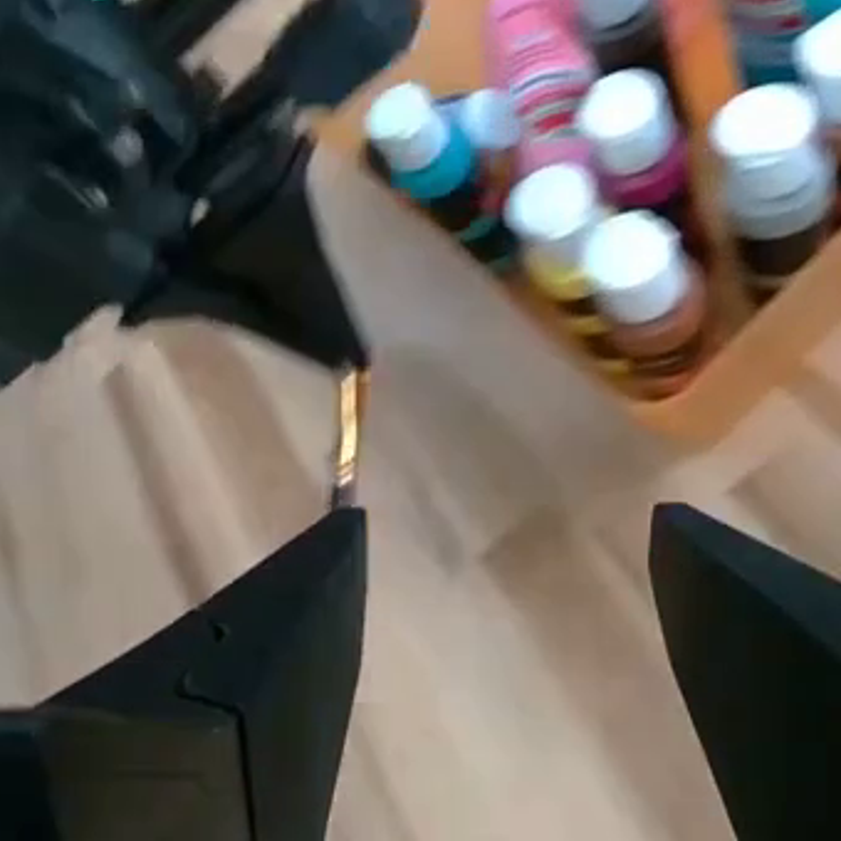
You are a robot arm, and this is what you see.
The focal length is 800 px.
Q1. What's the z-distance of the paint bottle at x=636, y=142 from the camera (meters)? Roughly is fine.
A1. 0.26 m

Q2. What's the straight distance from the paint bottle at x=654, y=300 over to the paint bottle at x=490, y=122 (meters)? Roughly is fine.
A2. 0.14 m

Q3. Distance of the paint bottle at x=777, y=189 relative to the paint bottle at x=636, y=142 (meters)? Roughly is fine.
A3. 0.05 m

